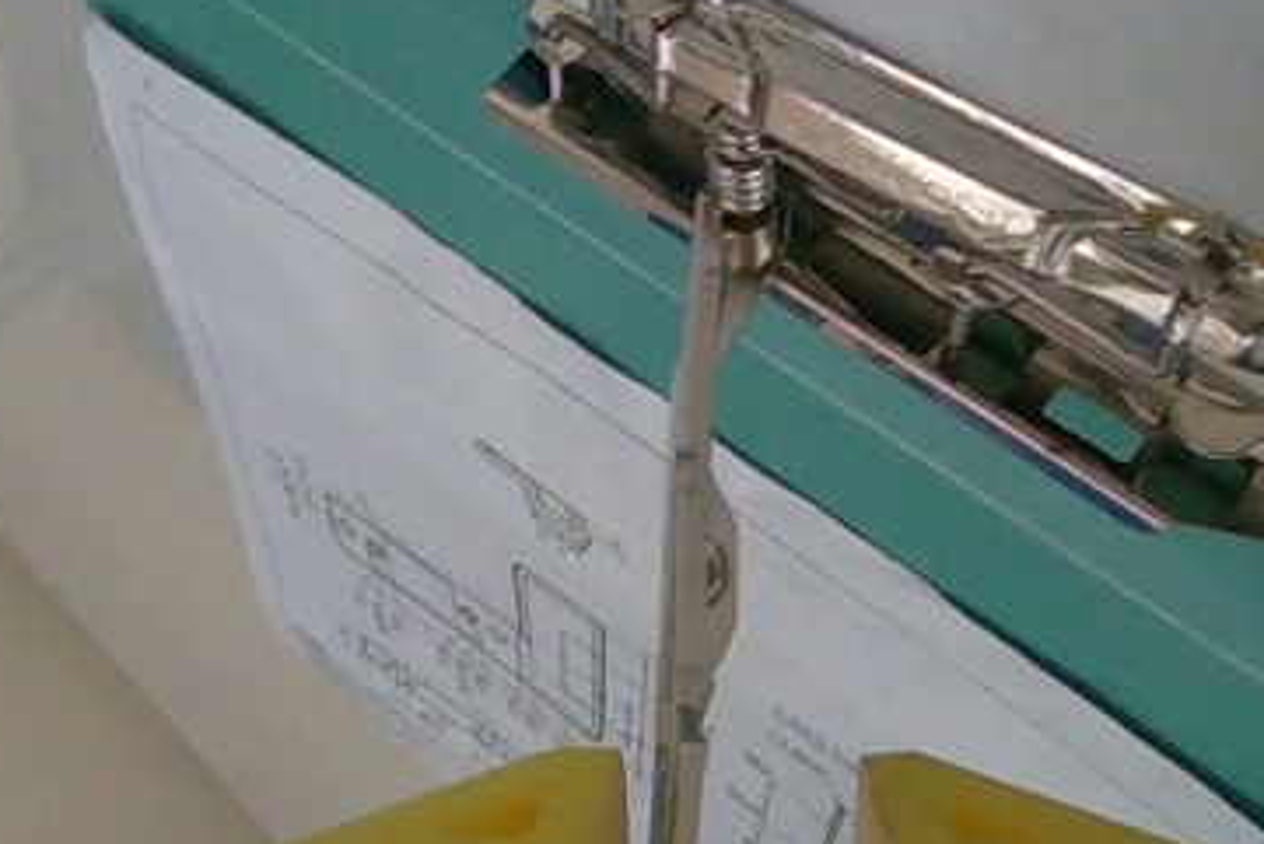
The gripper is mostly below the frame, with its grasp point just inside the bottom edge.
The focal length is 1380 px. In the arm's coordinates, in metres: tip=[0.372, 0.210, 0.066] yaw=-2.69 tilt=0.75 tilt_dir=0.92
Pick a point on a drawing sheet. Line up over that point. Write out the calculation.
Drawing sheet: pixel (439, 464)
Spot straight below the gripper: (1116, 391)
Gap right in the picture ≈ -0.112 m
Gap up in the picture ≈ -0.098 m
Picture right, in the arm's axes = (cos(yaw), sin(yaw)) = (cos(-2.69), sin(-2.69)) = (-0.900, -0.436)
Picture up, in the arm's axes = (-sin(yaw), cos(yaw)) = (0.436, -0.900)
Move = gap right · picture right + gap up · picture up = -0.112 · (-0.900, -0.436) + (-0.098) · (0.436, -0.900) = (0.058, 0.137) m
Target = tip + move = (0.372, 0.210) + (0.058, 0.137) = (0.430, 0.347) m
Distance to move = √(0.058² + 0.137²) = 0.149 m
Lined up before moving (within 0.02 m)? 0.149 ≥ 0.02, so no
